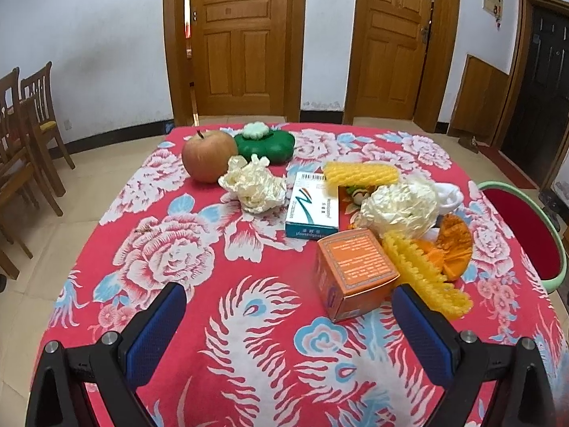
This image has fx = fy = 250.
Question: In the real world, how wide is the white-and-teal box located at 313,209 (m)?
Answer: I'd say 0.049 metres.

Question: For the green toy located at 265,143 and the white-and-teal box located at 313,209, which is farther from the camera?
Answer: Farther: the green toy

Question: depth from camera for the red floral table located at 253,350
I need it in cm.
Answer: Looks like 15.2 centimetres.

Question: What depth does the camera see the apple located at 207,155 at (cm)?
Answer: Depth: 26.3 centimetres.

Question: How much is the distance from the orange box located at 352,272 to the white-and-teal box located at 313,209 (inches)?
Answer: About 3.7 inches, straight-line.

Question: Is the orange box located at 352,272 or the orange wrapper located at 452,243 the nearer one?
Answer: The closer one is the orange box.

